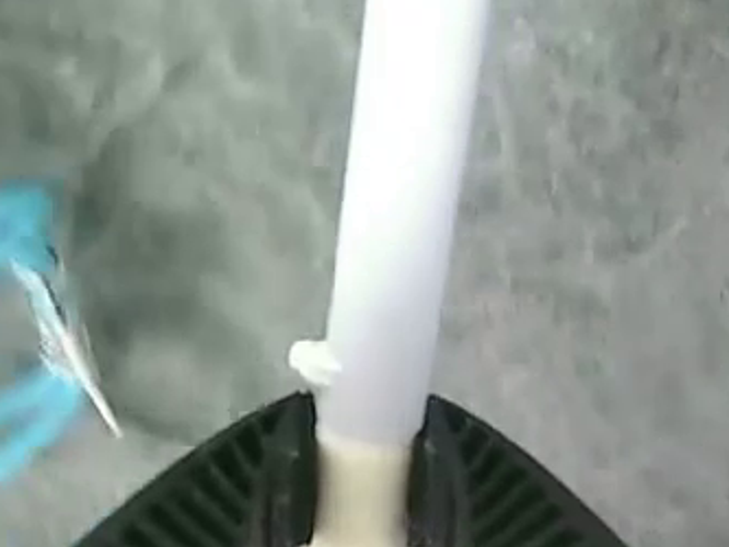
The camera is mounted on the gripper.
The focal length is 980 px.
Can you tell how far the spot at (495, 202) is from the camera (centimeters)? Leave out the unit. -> 19.5
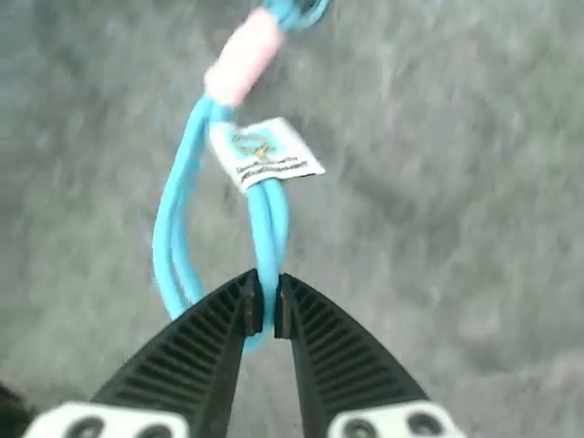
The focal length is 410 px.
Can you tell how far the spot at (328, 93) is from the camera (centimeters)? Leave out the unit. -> 16.2
